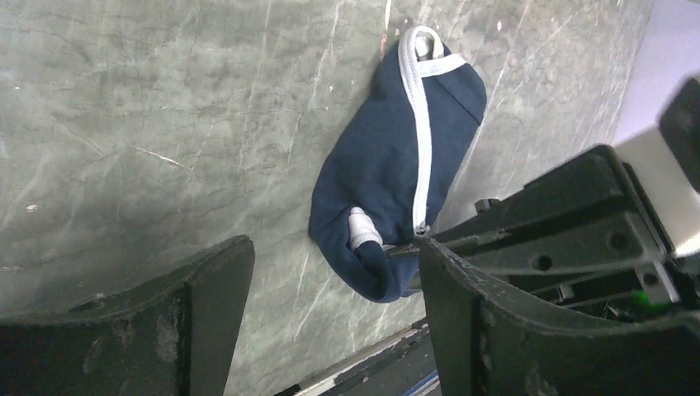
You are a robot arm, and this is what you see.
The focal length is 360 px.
1. From the fingertips, how far forward (along the gripper axis) is the underwear seen at (388, 164) in cm? Leave out the unit.
4.5
2. How much do the fingers need to go left or right to get in line with the underwear seen at (388, 164) in cm? Leave out the unit. Count right as positive.
+2.5
